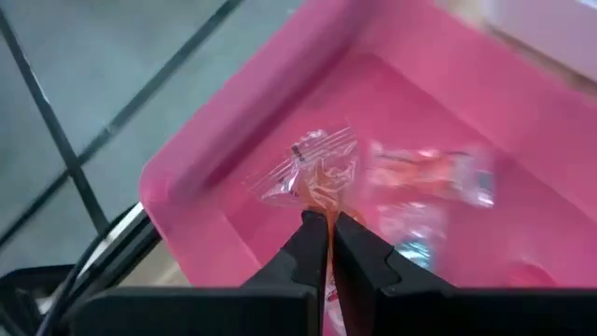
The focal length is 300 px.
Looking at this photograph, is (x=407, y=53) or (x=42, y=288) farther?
(x=42, y=288)

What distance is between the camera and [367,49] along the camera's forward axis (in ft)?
0.716

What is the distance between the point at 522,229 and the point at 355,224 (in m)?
0.137

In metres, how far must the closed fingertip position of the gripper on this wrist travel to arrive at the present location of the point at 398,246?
0.093

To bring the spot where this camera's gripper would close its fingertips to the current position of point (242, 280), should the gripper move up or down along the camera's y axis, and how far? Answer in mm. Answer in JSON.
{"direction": "down", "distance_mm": 55}

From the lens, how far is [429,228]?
0.185m

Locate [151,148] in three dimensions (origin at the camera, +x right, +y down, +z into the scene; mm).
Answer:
(-701, -102, 1409)

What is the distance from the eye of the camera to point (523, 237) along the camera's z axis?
0.170 meters

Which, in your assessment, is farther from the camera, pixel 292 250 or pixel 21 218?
pixel 21 218

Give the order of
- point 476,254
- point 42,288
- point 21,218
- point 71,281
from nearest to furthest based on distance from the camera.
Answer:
point 476,254, point 71,281, point 42,288, point 21,218

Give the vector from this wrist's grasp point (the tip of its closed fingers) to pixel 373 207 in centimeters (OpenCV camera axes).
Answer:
(3.7, 0.5, 8.8)

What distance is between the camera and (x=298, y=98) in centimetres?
22.6

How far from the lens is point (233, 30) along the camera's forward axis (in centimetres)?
137.1

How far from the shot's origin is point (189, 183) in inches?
8.26

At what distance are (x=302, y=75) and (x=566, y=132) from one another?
155 mm

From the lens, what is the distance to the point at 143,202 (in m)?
0.174

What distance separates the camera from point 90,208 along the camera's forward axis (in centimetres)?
144.5

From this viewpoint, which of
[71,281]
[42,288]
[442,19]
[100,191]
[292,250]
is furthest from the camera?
[100,191]

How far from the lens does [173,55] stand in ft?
4.866

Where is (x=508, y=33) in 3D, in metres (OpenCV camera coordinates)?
(0.134, -0.088, 0.192)

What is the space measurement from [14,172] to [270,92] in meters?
2.162

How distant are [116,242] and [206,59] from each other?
1337 mm

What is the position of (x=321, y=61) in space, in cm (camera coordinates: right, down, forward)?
(1.4, -7.8, 21.4)

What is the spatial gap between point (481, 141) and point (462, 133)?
0.012m

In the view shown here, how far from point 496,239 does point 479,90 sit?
86 mm

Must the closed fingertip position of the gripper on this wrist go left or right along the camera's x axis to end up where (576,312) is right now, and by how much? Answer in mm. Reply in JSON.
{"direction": "right", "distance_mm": 22}

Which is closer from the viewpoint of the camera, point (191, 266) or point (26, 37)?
point (191, 266)
